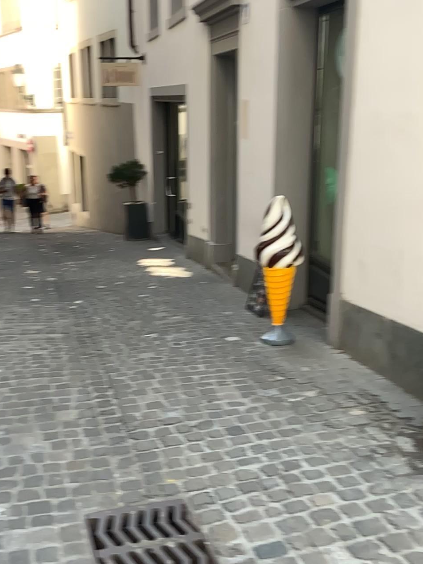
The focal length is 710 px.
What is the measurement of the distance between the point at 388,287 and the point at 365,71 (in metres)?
1.16

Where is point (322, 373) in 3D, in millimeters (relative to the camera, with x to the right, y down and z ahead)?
(611, 506, 3912)

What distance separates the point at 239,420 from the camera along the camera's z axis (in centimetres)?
330

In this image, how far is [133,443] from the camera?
10.2ft

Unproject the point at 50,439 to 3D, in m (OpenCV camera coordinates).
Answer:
(-0.72, 0.70, 3.12)

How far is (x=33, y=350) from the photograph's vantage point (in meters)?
4.54

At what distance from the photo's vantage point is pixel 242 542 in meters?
2.33

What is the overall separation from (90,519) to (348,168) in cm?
253

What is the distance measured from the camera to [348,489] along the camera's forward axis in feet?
8.58

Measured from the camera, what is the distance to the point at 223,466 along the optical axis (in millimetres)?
2852

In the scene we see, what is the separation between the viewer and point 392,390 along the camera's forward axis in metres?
3.57

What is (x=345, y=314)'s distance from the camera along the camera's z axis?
4.30 metres

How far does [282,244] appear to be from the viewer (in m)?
4.70

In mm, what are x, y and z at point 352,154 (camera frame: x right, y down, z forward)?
(799, -724, 4058)
